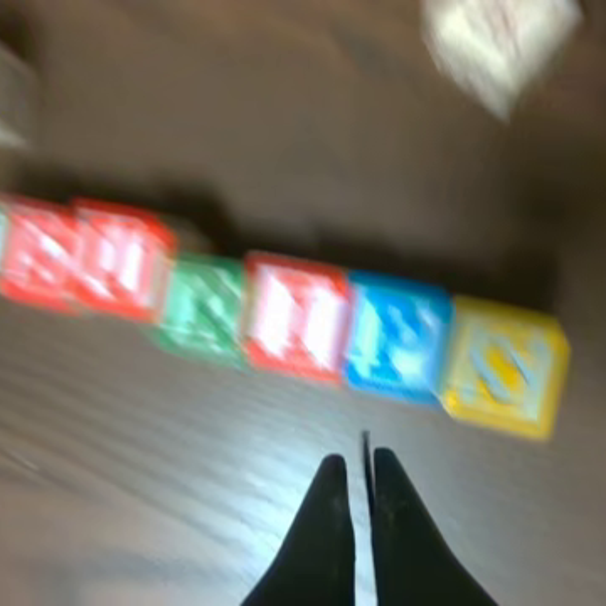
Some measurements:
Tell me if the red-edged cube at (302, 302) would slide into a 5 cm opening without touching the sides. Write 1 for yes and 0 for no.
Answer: 1
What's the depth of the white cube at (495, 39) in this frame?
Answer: 14.8 cm.
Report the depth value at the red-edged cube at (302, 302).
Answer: 15.9 cm.
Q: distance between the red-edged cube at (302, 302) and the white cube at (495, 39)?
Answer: 9.0 cm.
